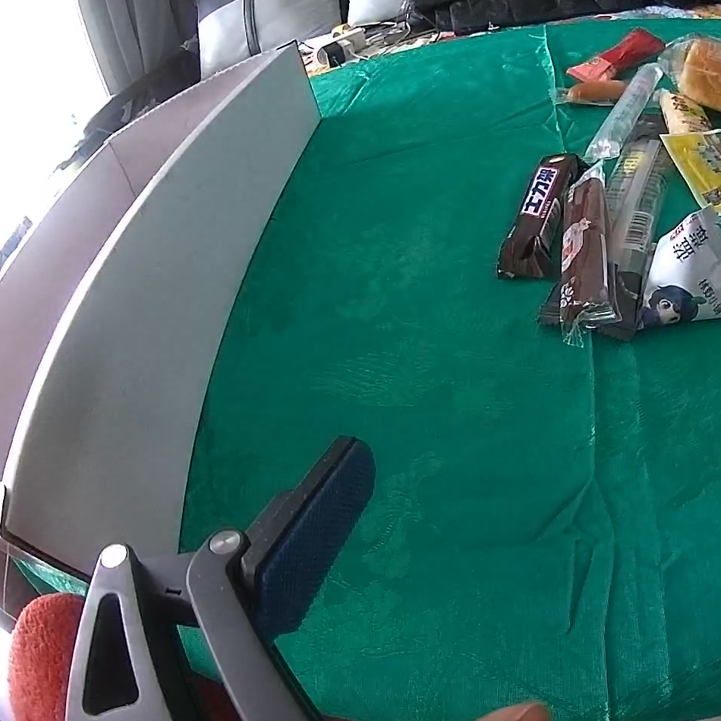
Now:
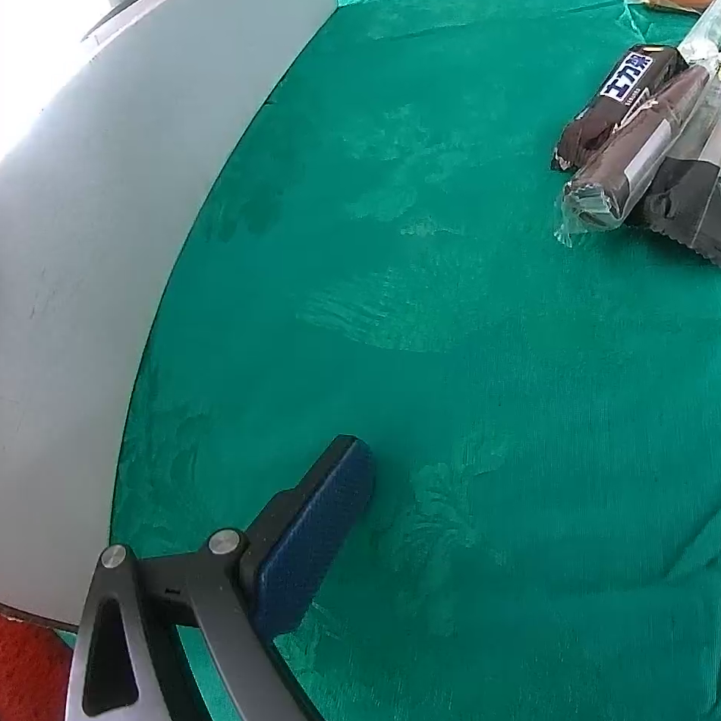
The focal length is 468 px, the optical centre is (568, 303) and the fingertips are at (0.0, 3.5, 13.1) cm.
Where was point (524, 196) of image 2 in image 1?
[460, 296]
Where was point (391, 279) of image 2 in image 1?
[370, 360]
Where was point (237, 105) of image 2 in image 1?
[249, 223]
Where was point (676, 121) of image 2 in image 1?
[582, 227]
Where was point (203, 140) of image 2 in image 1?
[228, 257]
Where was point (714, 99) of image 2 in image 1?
[615, 201]
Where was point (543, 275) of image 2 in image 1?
[470, 353]
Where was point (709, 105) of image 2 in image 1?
[611, 208]
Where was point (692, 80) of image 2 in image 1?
[590, 184]
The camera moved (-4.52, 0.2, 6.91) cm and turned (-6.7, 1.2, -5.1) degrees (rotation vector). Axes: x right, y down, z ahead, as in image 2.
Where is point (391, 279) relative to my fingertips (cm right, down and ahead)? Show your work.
Same point in image 1: (370, 360)
Lens distortion: too large to triangulate
Depth by eye ≈ 14.6 cm
Right of the camera ≈ -5.8 cm
Down from the camera ≈ -0.8 cm
From the fingertips = (right, down, depth) - fingertips = (-5.8, -0.8, 14.6) - (0.0, 3.5, 13.1) = (-5.8, -4.3, 1.5) cm
Between the fingers? no
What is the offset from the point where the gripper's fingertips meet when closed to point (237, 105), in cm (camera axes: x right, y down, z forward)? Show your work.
Same point in image 1: (249, 223)
Lens distortion: too large to triangulate
Depth by eye ≈ 20.0 cm
Right of the camera ≈ -18.9 cm
Down from the camera ≈ -11.4 cm
From the fingertips = (right, down, depth) - fingertips = (-18.9, -11.4, 20.0) - (0.0, 3.5, 13.1) = (-18.9, -14.9, 6.9) cm
Between the fingers? no
